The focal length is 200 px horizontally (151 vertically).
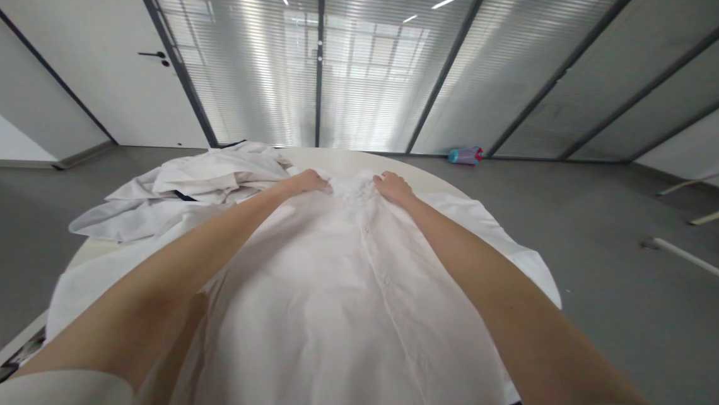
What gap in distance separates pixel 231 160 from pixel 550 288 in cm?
67.2

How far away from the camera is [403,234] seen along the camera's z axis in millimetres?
398

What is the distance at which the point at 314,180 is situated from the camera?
1.258 feet

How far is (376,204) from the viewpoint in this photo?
447 mm

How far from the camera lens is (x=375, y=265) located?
13.38 inches

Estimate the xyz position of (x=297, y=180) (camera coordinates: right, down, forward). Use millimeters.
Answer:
(-108, -52, 337)

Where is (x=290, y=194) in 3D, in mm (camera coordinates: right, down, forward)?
(-119, -18, 331)

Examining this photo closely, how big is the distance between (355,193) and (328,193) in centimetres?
6.8

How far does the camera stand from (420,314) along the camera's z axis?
29.1 cm

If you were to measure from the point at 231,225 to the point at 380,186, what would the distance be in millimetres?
321

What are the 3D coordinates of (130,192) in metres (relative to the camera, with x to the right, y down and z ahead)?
(-0.494, -0.028, 0.383)

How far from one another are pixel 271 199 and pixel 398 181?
0.267m

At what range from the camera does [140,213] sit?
0.364 metres

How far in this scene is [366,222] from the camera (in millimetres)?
409

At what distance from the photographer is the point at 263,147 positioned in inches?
20.68

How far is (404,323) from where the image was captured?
0.911ft
